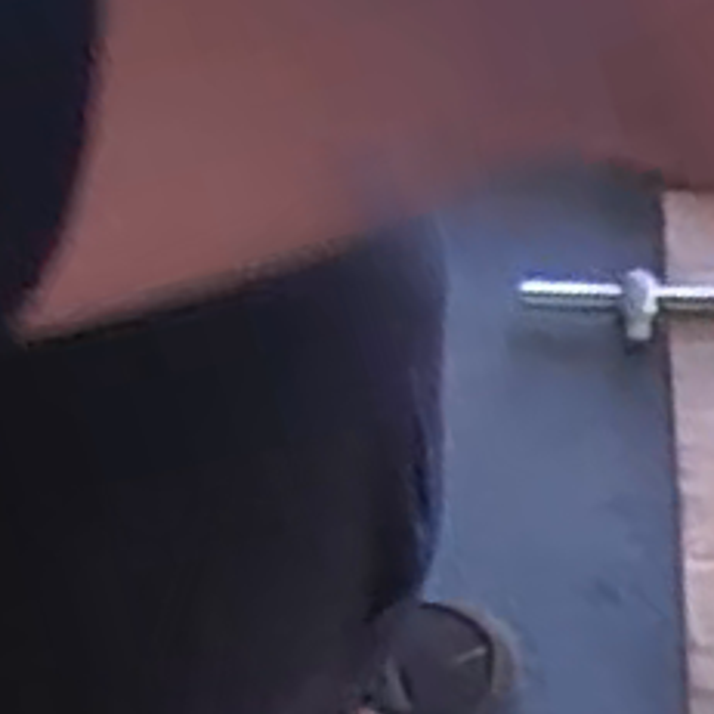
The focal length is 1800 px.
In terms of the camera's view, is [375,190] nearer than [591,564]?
Yes

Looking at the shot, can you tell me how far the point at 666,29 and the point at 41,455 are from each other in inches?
9.80

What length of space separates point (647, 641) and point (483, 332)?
0.719ft

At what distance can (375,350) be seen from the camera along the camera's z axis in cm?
43.7

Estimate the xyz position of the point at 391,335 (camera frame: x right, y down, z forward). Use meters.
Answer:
(0.008, -0.005, 0.435)

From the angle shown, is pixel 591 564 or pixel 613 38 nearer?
pixel 613 38

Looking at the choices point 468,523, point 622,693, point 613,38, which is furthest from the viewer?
point 468,523

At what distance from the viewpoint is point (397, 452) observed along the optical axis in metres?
0.457

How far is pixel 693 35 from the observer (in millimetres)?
251

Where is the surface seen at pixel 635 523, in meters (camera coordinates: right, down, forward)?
(0.149, 0.089, 0.959)

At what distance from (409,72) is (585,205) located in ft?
2.571

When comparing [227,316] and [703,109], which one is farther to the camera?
[227,316]

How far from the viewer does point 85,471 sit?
460 mm

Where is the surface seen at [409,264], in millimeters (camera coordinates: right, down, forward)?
(12, -21, 425)

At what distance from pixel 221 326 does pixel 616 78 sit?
0.638 ft

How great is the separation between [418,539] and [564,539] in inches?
19.49

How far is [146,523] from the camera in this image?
0.470 metres

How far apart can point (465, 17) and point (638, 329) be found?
789 millimetres

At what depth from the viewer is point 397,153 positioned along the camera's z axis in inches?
9.96

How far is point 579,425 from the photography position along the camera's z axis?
1011mm

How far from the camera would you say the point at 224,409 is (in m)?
0.449

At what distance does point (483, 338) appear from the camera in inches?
40.99

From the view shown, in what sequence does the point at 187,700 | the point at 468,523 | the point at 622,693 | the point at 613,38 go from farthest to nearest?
the point at 468,523 → the point at 622,693 → the point at 187,700 → the point at 613,38
